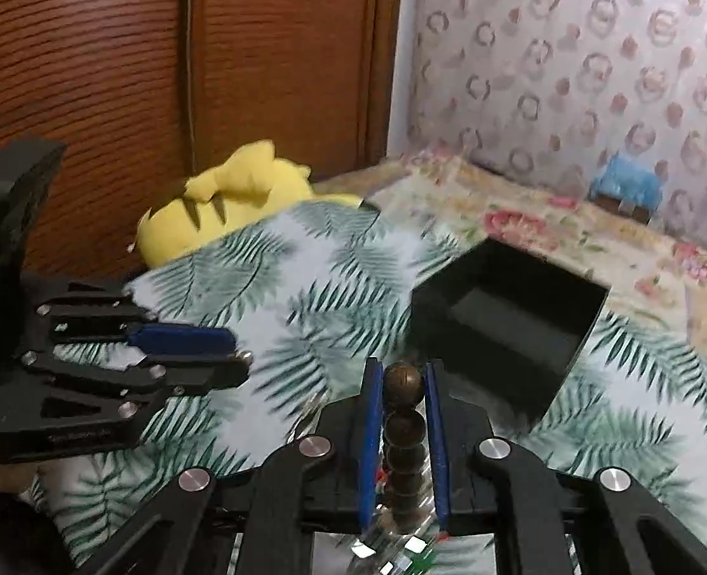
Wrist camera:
Depth estimate for the point at (178, 445), please. (Unit: metres) Number only.

0.241

Determine whether the point at (124, 205) is positioned at a distance of less than 0.4 meters from the camera. True or false?

False

between the point at (420, 193) and the point at (279, 390) which is further from camera

point at (420, 193)

Work out which of the point at (471, 39) and the point at (353, 280) is closer to the camera.

point at (353, 280)

Under 3 meters from the camera, the point at (635, 121)? True or false?

True

